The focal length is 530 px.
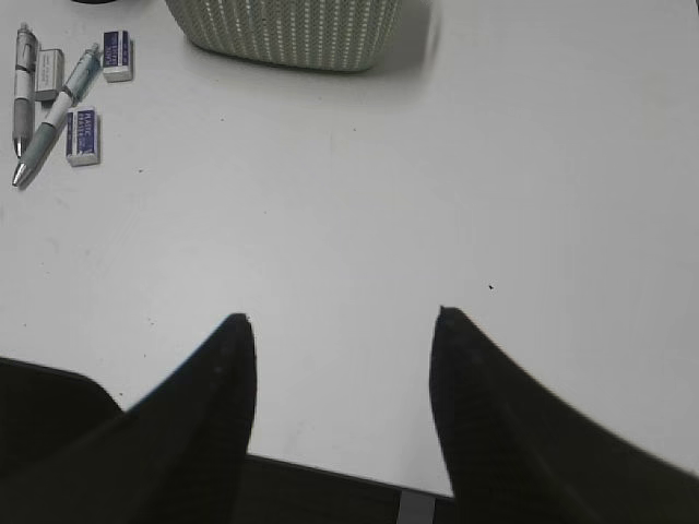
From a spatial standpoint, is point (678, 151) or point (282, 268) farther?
point (678, 151)

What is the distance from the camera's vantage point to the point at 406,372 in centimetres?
33.6

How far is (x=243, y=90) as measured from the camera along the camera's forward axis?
17.36 inches

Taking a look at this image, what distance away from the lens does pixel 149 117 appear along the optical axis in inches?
16.58

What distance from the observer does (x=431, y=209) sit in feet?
1.298

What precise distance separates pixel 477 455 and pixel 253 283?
0.928ft

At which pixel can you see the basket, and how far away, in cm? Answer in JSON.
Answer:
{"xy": [284, 28], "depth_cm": 41.0}

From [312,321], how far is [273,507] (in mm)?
109

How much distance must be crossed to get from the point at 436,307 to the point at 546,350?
0.075 m

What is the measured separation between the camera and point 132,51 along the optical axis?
1.489 ft

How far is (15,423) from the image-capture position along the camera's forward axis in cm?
30.5

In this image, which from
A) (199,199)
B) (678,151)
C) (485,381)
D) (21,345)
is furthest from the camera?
(678,151)

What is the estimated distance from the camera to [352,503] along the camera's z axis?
300 mm

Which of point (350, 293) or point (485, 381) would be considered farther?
point (350, 293)

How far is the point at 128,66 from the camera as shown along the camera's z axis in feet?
1.424

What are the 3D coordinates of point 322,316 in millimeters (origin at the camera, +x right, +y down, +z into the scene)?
(-19, 48, 350)

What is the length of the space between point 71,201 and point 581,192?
373 millimetres

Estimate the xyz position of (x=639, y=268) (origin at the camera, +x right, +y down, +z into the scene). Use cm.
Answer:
(20.3, 1.8, 38.3)
